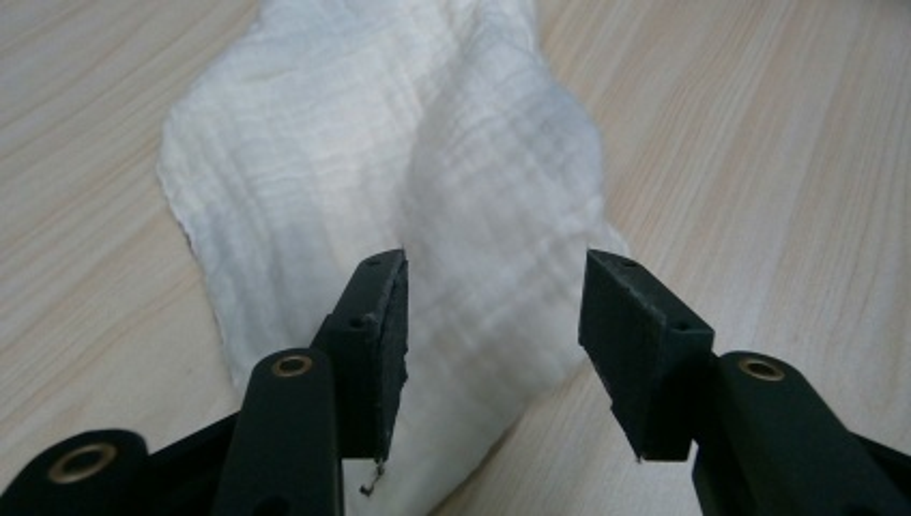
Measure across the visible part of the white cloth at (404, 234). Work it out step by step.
Real size ≈ 13.9 cm
Endpoints: (214, 305), (600, 161)
Apparent size = √((600 − 214)² + (305 − 161)²) = 412 px
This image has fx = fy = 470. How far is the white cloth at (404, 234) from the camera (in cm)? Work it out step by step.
Depth = focal length × real size / apparent size = 470 × 13.9 / 412 = 15.9 cm
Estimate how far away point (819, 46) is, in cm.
20.5
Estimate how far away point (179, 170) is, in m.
0.17
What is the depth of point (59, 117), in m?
0.18
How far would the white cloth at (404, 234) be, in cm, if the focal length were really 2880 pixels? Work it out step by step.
Depth = focal length × real size / apparent size = 2880 × 13.9 / 412 = 97.2 cm
